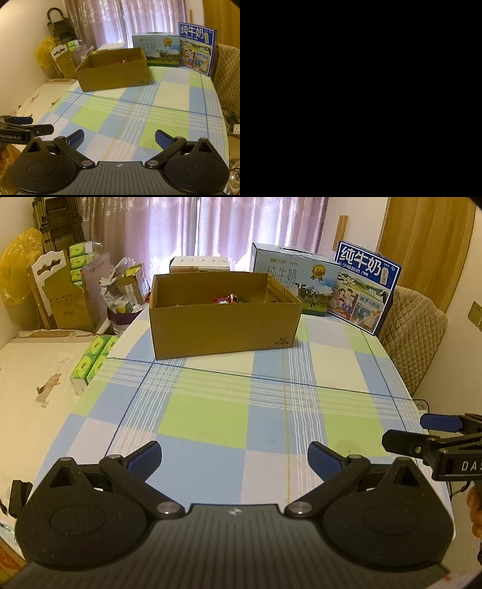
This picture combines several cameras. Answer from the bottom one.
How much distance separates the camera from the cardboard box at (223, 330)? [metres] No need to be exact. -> Looks like 0.47 metres.
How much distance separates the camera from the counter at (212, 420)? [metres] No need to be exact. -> Looks like 0.39 metres.
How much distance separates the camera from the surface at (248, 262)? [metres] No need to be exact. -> Looks like 1.45 metres.
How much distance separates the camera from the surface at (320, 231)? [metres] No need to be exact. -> Looks like 1.17 metres.
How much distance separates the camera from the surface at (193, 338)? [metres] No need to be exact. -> Looks like 0.46 metres.
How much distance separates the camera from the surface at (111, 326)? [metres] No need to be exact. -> Looks like 1.17 metres.
